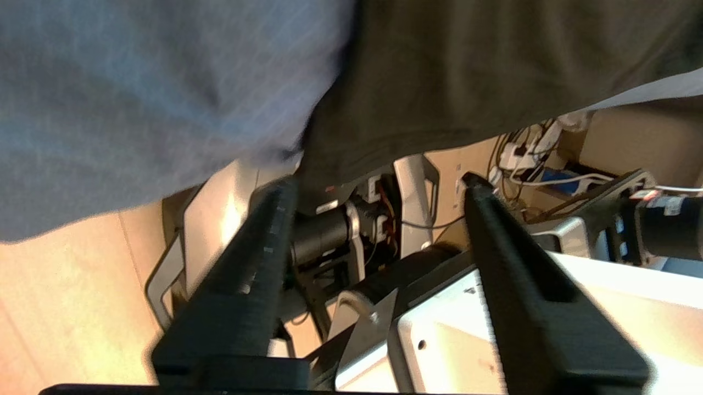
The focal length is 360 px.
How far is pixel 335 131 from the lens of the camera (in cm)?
16.3

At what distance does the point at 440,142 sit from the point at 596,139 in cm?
122.1

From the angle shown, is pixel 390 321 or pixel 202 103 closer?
pixel 202 103

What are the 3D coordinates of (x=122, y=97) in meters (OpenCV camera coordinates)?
(-0.069, -0.031, 0.107)

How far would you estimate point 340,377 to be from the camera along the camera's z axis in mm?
265

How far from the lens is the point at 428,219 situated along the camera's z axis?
0.703 meters

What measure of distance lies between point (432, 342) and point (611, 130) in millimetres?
1171

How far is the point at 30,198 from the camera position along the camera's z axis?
0.122 metres

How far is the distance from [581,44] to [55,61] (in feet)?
0.859

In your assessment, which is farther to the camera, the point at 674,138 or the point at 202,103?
the point at 674,138

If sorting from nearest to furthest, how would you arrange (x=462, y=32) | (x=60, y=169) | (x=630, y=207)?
(x=60, y=169) → (x=462, y=32) → (x=630, y=207)

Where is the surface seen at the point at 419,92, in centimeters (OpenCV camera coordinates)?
(3.3, -5.2, 17.3)

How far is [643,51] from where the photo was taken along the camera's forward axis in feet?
0.878

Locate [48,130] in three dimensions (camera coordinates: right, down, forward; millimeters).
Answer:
(-90, -21, 105)

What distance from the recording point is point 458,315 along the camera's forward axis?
0.962 feet

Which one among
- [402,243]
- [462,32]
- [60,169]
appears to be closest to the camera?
[60,169]

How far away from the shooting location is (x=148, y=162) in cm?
13.0

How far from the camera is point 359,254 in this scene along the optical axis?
64.7 cm

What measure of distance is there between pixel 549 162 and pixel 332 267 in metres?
0.995

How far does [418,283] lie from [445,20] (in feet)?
0.875

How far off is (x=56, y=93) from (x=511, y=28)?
0.191 meters

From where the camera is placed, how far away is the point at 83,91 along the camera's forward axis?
0.334 feet

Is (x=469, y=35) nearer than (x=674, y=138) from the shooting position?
Yes
